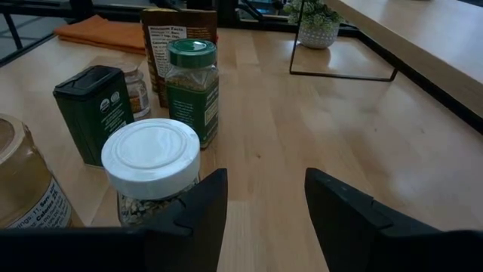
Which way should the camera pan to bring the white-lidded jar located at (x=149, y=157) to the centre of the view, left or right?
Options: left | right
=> left
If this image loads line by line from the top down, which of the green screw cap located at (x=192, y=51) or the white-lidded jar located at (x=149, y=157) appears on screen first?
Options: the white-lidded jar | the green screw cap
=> the green screw cap
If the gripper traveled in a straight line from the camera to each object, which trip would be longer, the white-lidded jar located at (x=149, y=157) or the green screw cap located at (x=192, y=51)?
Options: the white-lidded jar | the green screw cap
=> the green screw cap
